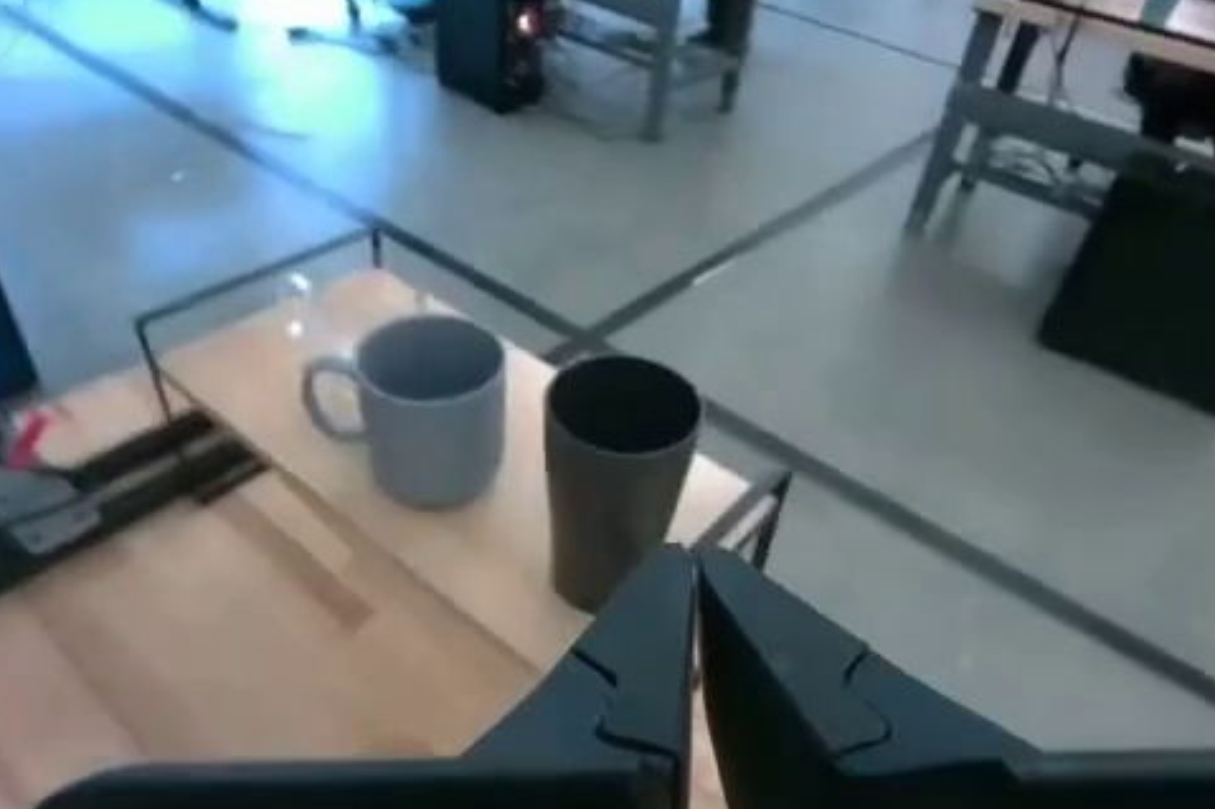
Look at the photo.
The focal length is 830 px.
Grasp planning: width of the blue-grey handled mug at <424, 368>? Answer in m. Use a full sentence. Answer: The width across the blue-grey handled mug at <424, 368> works out to 0.111 metres.
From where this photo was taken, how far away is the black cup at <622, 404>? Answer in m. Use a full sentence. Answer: In this image, the depth of the black cup at <622, 404> is roughly 0.434 metres.
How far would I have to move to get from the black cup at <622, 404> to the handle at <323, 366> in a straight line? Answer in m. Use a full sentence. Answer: The black cup at <622, 404> and the handle at <323, 366> sit about 0.227 metres from each other.
